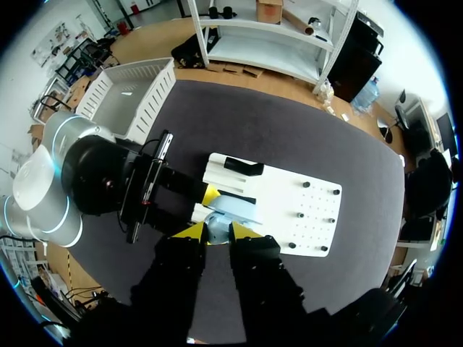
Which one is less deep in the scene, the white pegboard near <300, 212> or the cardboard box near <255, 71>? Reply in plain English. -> Between the white pegboard near <300, 212> and the cardboard box near <255, 71>, the one more in the foreground is the white pegboard.
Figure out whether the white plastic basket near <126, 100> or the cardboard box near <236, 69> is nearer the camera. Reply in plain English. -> Of the white plastic basket near <126, 100> and the cardboard box near <236, 69>, the one nearer the lens is the white plastic basket.
